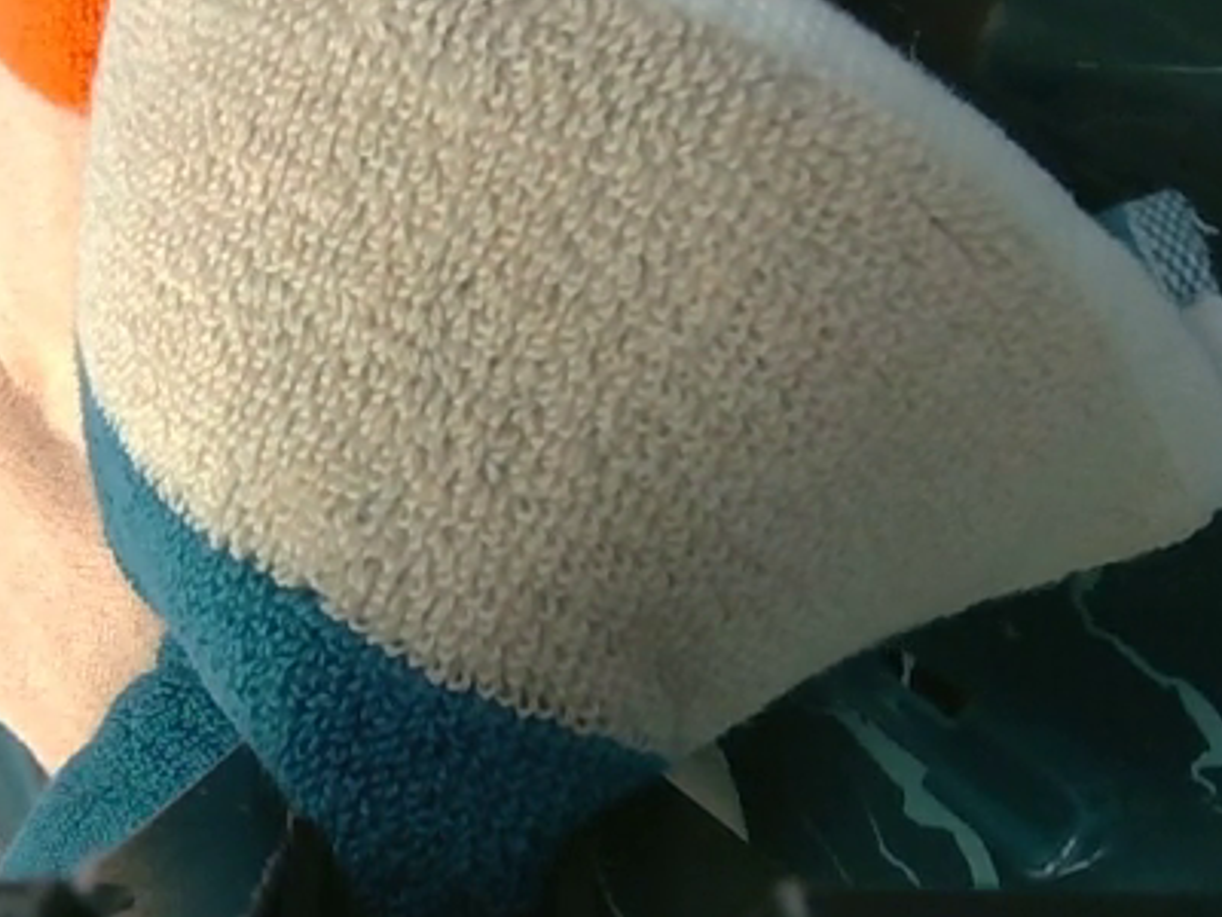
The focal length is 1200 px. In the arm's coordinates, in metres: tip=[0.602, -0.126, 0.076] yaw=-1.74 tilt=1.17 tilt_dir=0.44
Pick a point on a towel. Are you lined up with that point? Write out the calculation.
Towel: at (530, 343)
Going straight down, the gripper lands at: (758, 630)
Gap right in the image: about 0.058 m (as if seen from straight overhead; perspective puts the point's pixel left of the landing spot)
Gap up in the image: about 0.031 m
Image right, in the arm's axes = (cos(yaw), sin(yaw)) = (cos(-1.74), sin(-1.74)) = (-0.168, -0.986)
Image up, in the arm's axes = (-sin(yaw), cos(yaw)) = (0.986, -0.168)
Move = gap right * image right + gap up * image up = 0.058 * (-0.168, -0.986) + 0.031 * (0.986, -0.168) = (0.021, -0.062) m
Target = tip + move = (0.602, -0.126) + (0.021, -0.062) = (0.623, -0.188) m
Distance to move = sqrt(0.021^2 + (-0.062)^2) = 0.065 m
Lined up (within 0.02 m)? 0.065 >= 0.02, so no
